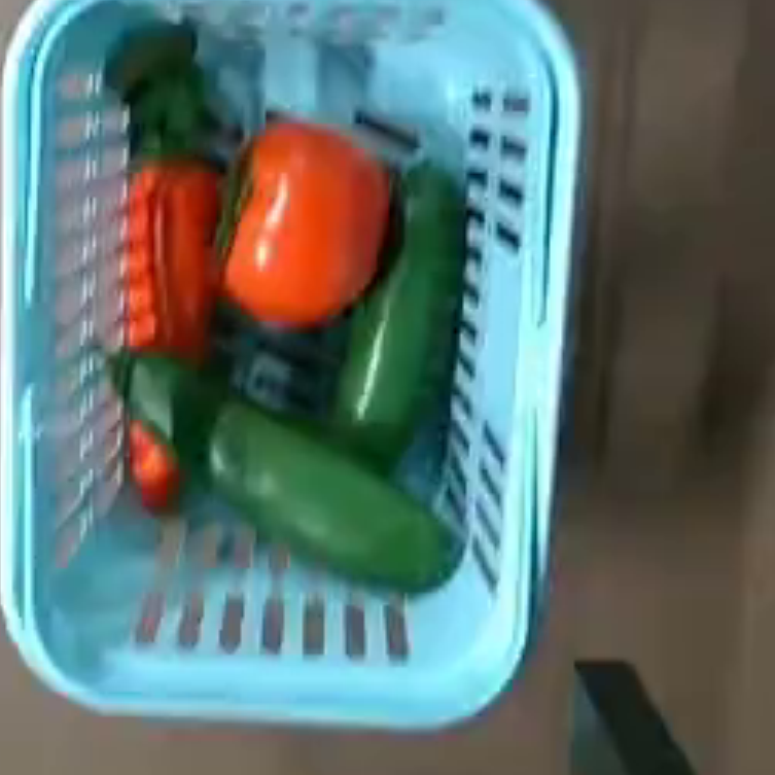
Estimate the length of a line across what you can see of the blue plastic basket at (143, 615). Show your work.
Real size ≈ 19.7 cm
Edge pixels: (4, 329), (563, 348)
Size in the image = sqrt((563 - 4)^2 + (348 - 329)^2) = 559 px
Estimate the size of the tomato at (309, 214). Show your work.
Real size ≈ 8.3 cm
Edge pixels: (287, 325), (326, 131)
Size in the image = sqrt((326 - 287)^2 + (325 - 131)^2) = 198 px
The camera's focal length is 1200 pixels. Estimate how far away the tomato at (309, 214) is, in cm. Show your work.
Depth = focal length * real size / size in the image = 1200 * 8.3 / 198 = 50.3 cm
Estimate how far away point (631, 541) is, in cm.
58.7
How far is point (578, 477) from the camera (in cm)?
58.2
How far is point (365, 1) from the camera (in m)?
0.41
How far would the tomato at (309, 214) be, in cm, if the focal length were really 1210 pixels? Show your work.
Depth = focal length * real size / size in the image = 1210 * 8.3 / 198 = 50.7 cm
